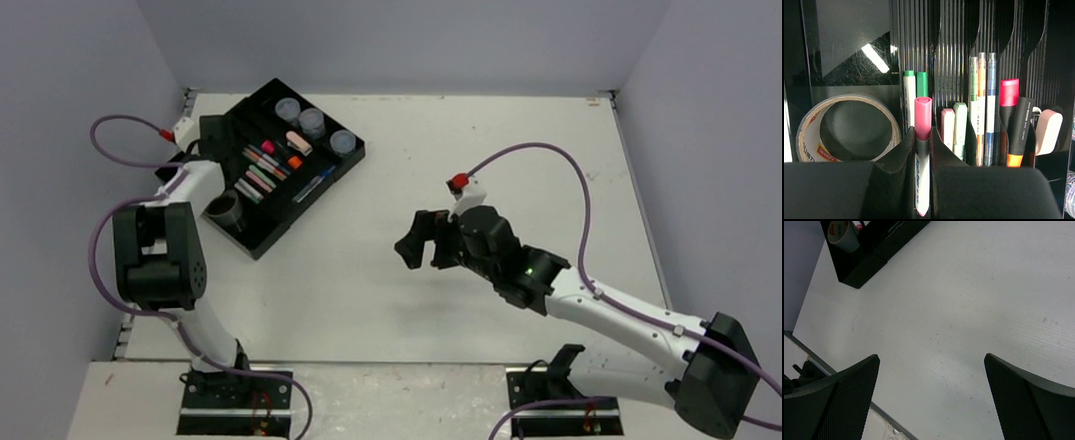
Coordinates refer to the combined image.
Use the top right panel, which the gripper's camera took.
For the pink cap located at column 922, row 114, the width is 1.2 centimeters.
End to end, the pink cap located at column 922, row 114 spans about 3.3 centimeters.
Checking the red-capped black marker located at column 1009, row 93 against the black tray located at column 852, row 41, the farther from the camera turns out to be the red-capped black marker.
